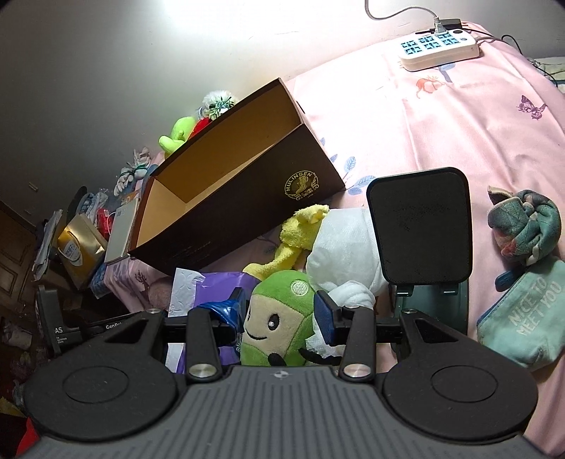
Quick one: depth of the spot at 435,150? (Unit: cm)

28.1 centimetres

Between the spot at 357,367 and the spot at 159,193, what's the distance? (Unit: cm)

52.0 centimetres

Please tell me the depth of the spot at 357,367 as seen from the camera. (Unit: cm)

5.8 centimetres

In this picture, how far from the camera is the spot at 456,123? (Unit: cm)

27.9 centimetres

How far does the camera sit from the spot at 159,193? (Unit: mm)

490 millimetres

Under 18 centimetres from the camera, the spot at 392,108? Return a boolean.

false

